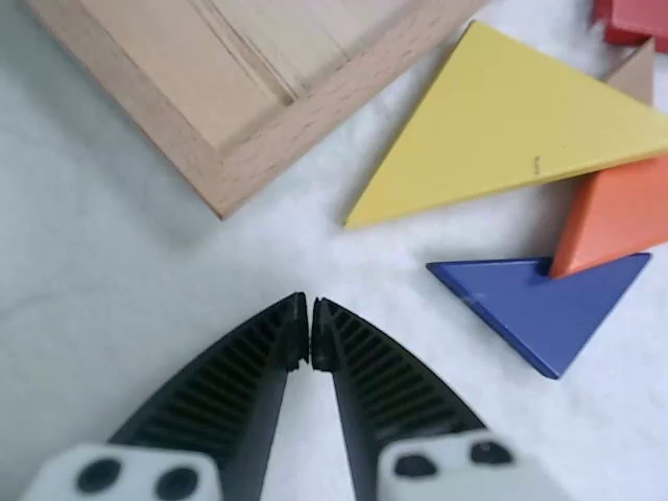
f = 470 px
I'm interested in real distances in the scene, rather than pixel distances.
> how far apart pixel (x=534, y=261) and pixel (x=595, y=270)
1.8 centimeters
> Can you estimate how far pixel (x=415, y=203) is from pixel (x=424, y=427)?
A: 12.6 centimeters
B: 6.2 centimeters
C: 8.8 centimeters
B
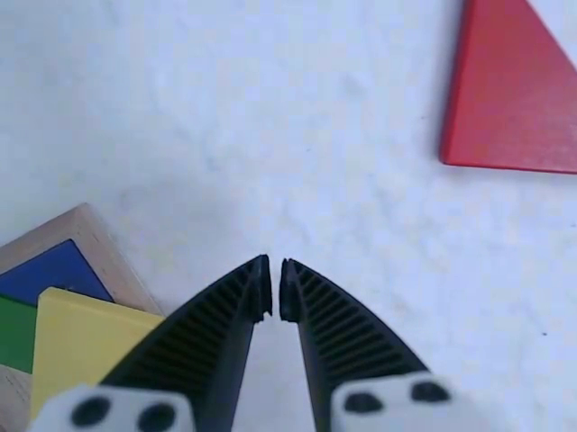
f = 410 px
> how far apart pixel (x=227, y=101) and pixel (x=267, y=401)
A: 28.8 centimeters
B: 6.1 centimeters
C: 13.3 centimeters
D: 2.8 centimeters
C
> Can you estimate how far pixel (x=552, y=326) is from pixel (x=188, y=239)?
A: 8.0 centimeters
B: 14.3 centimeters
B
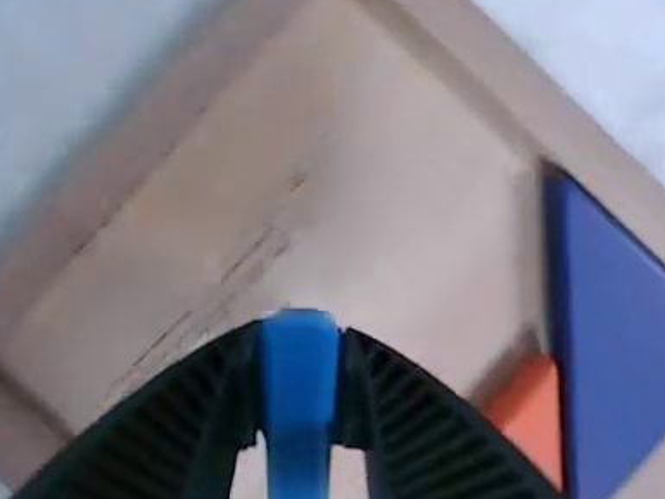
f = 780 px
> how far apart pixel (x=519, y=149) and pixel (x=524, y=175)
0.5 centimeters
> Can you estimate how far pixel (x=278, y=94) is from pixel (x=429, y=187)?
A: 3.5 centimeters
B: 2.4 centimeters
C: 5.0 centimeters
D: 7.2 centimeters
A
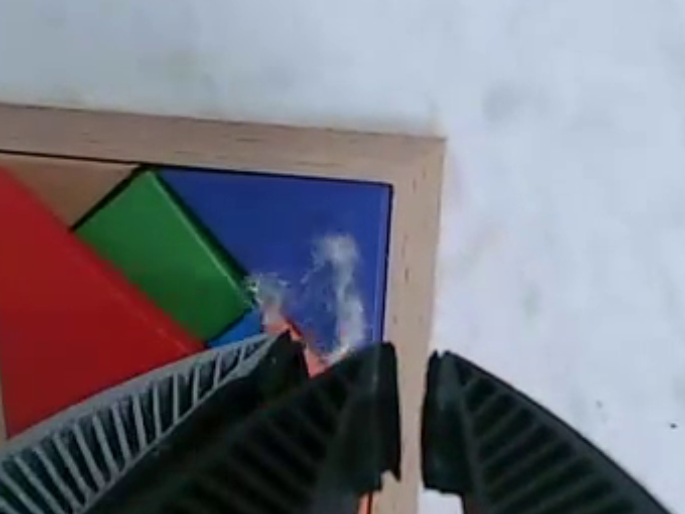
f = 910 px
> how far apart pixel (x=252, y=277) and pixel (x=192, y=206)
1.9 centimeters
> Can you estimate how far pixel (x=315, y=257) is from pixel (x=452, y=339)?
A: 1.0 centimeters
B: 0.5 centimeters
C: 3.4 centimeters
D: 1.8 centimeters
C
